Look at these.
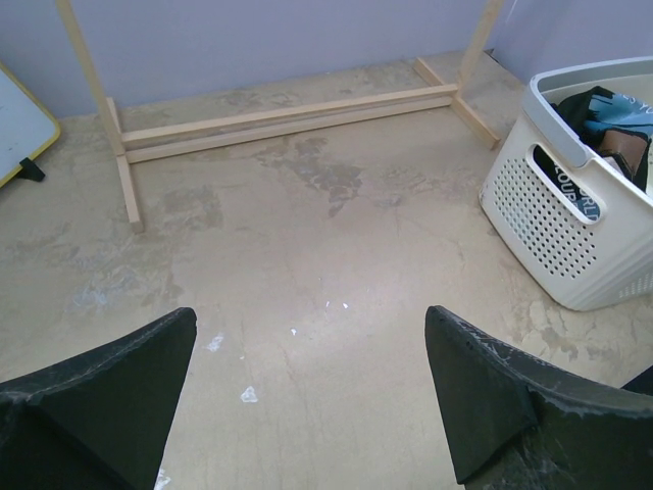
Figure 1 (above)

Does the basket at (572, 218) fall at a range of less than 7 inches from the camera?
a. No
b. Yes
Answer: a
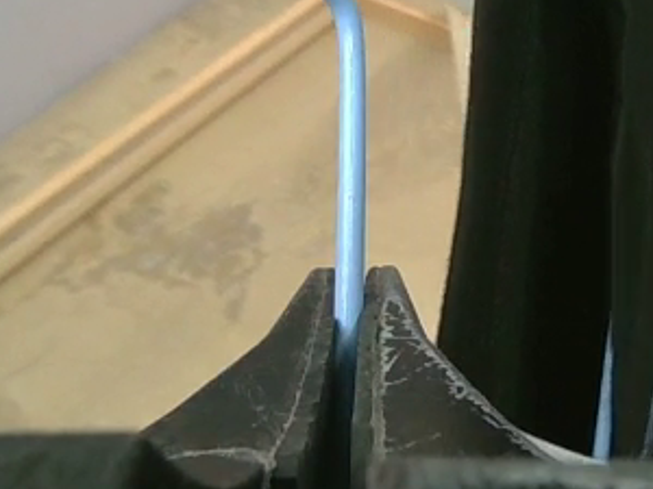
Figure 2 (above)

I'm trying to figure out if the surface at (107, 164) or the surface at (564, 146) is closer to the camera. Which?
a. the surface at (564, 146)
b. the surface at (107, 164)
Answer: a
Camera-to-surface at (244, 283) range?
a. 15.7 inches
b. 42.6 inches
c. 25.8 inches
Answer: c
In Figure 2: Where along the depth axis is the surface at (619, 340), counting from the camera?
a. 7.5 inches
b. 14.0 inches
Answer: a
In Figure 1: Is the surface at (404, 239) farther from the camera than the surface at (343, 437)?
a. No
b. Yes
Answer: b
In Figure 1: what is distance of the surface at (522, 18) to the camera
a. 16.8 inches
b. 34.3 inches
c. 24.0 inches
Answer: b
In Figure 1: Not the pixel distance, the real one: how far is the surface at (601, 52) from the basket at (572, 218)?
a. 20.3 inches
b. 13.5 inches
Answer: a
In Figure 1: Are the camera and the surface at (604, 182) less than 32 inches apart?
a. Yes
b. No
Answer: a
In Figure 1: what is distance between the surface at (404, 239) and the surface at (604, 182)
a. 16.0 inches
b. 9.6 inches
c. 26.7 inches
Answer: b
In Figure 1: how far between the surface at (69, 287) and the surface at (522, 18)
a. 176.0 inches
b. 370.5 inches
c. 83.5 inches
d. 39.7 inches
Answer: d
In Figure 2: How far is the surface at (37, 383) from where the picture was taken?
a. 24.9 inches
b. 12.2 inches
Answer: a
